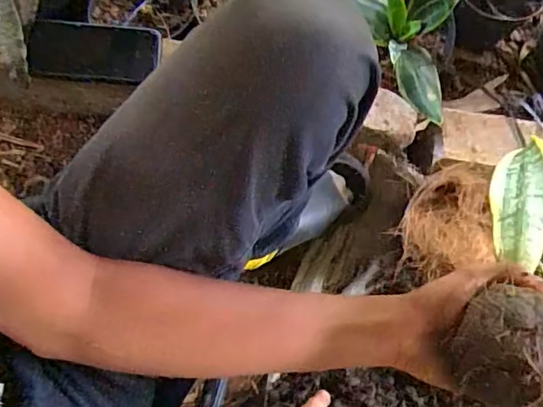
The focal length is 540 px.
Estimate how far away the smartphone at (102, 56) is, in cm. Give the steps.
Edge pixels: (27, 46), (160, 59)
True size across the line of sight ≈ 16.8 cm
Size in pixels = √((160 - 27)² + (59 - 46)²) = 134 px
Distance from the camera = focal length × true size / size in pixels = 540 × 16.8 / 134 = 67.7 cm
